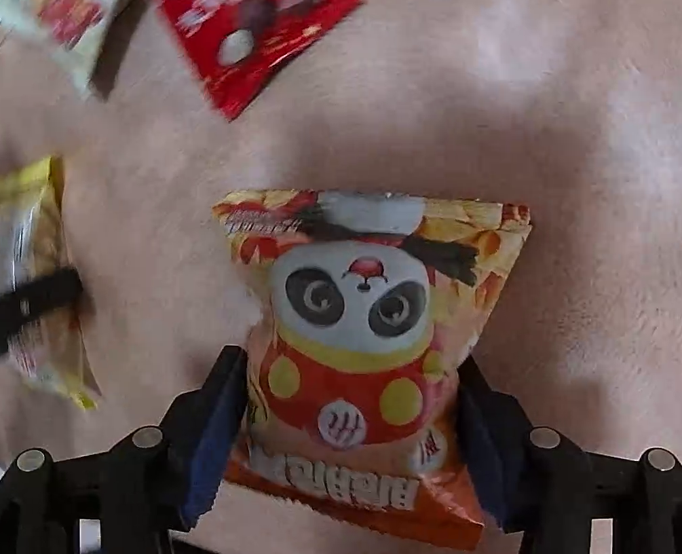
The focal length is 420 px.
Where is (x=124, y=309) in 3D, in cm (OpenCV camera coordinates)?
(-8.7, 1.5, 15.2)

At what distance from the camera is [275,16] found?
0.105m

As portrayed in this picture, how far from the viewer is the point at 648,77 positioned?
0.306 feet

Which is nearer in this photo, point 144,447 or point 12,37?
point 144,447

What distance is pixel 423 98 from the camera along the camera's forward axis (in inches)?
4.36

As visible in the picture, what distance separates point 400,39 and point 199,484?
0.124m

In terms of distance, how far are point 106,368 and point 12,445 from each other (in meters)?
0.194

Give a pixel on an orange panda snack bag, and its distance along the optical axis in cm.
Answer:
[366,350], 8.0 cm

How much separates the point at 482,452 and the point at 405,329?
0.030 m

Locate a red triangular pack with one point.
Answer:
[245,17]

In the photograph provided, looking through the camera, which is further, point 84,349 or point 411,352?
point 84,349

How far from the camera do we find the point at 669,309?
0.110 metres

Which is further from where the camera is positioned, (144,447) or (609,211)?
(609,211)

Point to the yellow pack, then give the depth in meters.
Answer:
[28,262], 0.149 meters

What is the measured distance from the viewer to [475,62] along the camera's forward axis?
10.5 centimetres

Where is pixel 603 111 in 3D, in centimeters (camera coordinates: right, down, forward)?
(8.0, -4.8, 10.0)

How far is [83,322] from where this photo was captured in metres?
0.162

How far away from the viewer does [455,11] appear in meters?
0.102

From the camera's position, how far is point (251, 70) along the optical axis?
11.2 centimetres

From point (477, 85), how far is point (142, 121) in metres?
0.113
